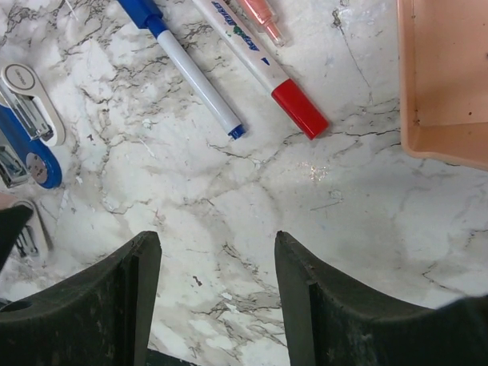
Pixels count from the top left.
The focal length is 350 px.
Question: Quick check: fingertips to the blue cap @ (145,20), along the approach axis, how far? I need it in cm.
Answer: I'd say 11.3 centimetres.

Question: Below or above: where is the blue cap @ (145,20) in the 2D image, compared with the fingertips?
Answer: In the 2D image, the blue cap @ (145,20) is above the fingertips.

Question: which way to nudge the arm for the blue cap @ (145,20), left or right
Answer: My answer: left.

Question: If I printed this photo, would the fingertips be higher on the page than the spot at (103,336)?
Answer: Yes.

